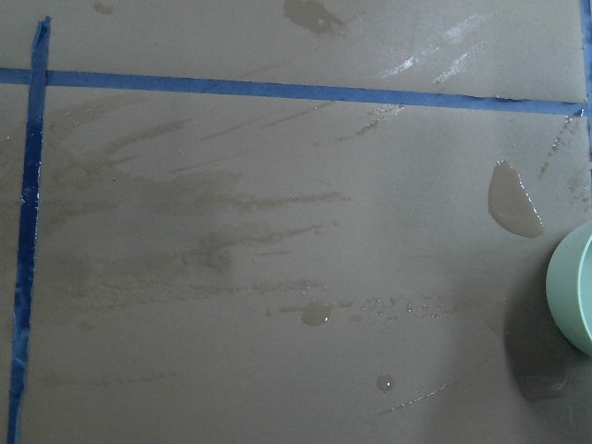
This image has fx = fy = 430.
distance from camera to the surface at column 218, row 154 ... 29 centimetres
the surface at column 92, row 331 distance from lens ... 27 centimetres
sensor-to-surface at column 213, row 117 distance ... 29 centimetres
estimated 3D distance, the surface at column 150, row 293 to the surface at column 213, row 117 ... 12 centimetres
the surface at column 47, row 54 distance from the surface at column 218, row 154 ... 13 centimetres
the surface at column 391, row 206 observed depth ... 30 centimetres
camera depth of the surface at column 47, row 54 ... 28 centimetres
